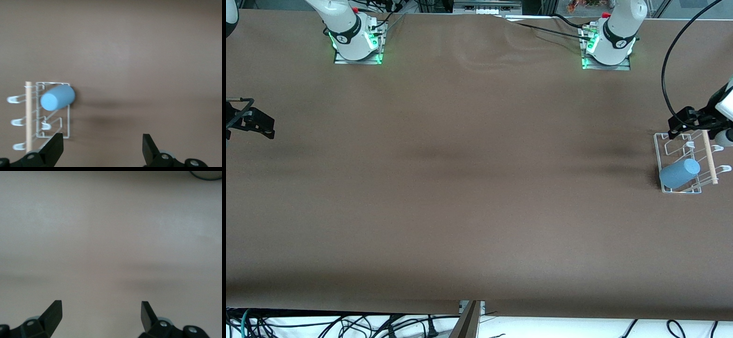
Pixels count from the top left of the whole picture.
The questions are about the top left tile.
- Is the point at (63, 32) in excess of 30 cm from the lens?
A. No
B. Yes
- B
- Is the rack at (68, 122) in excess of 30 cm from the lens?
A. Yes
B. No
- A
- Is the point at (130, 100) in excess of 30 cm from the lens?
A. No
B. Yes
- B
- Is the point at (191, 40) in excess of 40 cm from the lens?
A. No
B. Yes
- B
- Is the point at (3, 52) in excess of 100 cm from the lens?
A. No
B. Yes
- A
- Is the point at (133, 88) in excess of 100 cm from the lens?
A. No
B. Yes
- A
